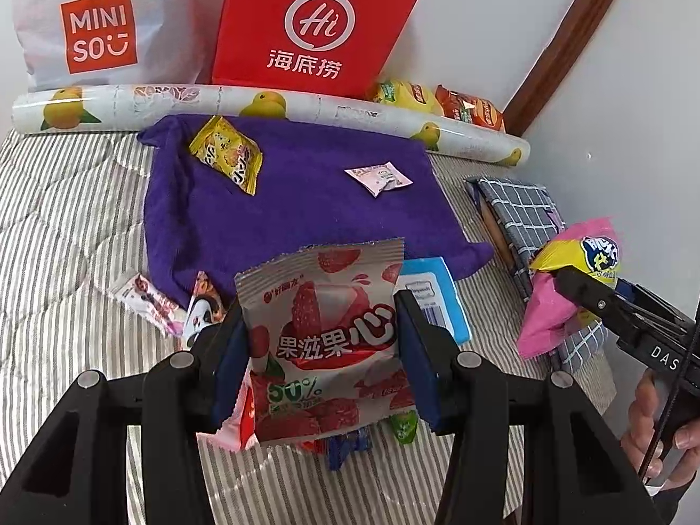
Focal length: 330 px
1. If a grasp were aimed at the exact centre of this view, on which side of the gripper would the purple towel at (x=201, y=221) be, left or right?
left
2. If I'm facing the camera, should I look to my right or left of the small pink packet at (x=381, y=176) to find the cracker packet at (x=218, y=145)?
right
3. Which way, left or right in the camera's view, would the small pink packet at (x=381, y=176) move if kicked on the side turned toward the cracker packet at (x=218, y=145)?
right
